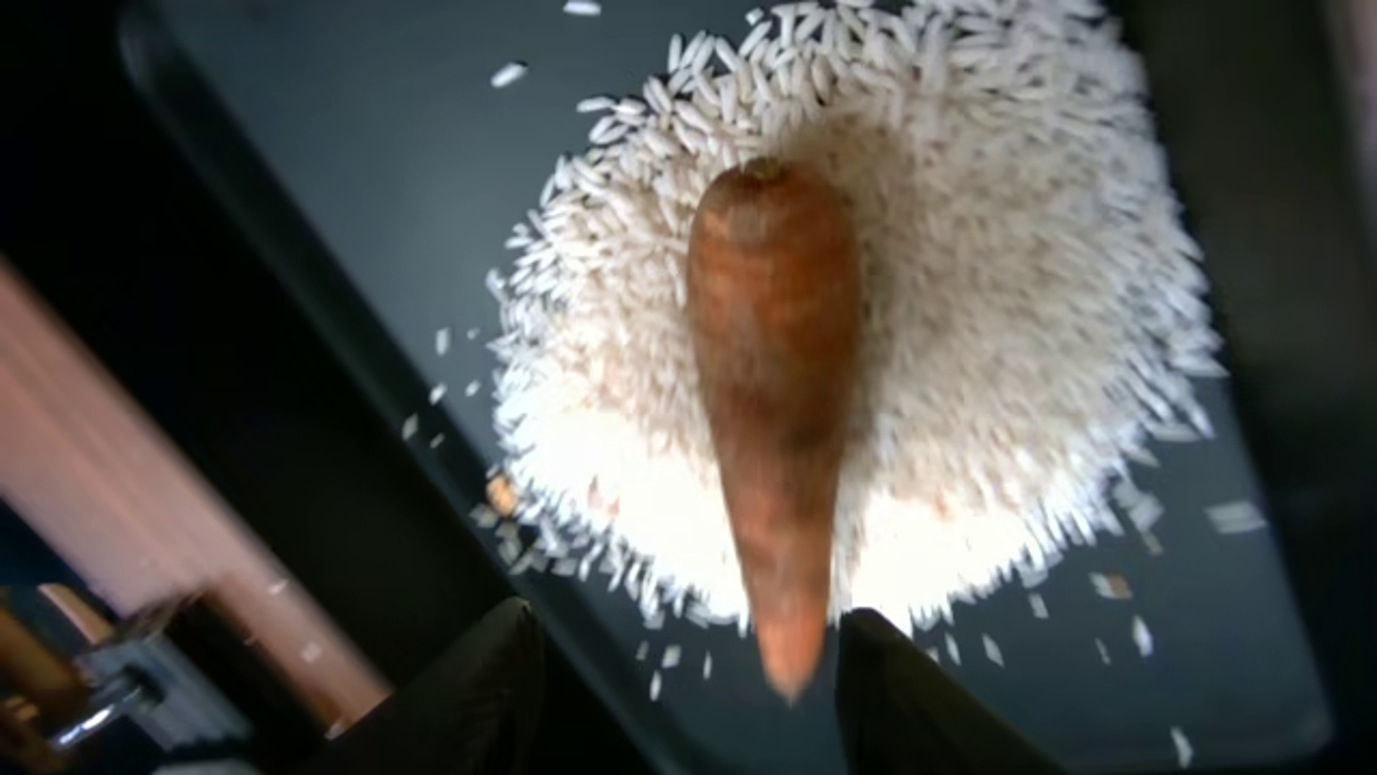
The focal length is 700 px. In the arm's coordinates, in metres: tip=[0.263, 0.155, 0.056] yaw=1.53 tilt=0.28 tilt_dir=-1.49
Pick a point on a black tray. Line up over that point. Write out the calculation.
Black tray: at (375, 162)
Going straight down, the gripper lands at: (734, 502)
Error right in the image: about -0.082 m
Error up in the image: about 0.049 m
Image right, in the arm's axes = (cos(yaw), sin(yaw)) = (cos(1.53), sin(1.53)) = (0.041, 0.999)
Image up, in the arm's axes = (-sin(yaw), cos(yaw)) = (-0.999, 0.041)
Move = error right * image right + error up * image up = -0.082 * (0.041, 0.999) + 0.049 * (-0.999, 0.041) = (-0.052, -0.080) m
Target = tip + move = (0.263, 0.155) + (-0.052, -0.080) = (0.211, 0.075) m
Length of the move = sqrt((-0.052)^2 + (-0.080)^2) = 0.095 m
Lined up to begin with (within 0.02 m)? 0.095 >= 0.02, so no
